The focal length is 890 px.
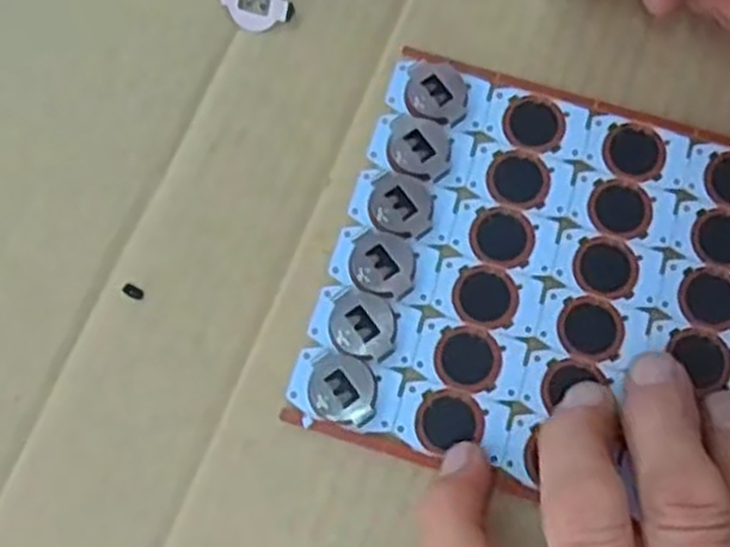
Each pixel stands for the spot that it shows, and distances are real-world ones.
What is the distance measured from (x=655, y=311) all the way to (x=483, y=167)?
63mm

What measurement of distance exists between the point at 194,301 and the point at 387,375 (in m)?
0.058

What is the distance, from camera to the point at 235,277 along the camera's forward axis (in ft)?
0.831

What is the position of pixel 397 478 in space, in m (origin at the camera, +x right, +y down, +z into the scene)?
(0.009, 0.054, 0.237)

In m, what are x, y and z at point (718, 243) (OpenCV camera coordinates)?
(0.100, -0.009, 0.250)

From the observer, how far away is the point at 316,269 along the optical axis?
25.3cm

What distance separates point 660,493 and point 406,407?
7.2cm

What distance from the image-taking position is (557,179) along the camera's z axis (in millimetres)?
255

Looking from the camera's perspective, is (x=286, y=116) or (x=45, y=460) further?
(x=286, y=116)

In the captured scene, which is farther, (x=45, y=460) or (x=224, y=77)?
(x=224, y=77)

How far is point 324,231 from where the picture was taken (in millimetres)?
255

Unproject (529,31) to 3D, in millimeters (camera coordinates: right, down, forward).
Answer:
(51, -74, 271)

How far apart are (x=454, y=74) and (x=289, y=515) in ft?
0.435

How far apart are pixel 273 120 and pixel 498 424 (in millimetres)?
110

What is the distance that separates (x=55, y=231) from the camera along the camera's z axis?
258mm

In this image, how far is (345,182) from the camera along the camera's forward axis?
25.8 cm

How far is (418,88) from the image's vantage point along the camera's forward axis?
25.9cm

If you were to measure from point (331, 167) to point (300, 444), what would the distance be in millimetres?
79

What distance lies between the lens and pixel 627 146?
25.7 centimetres

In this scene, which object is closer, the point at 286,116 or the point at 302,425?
the point at 302,425

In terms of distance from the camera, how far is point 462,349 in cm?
24.4
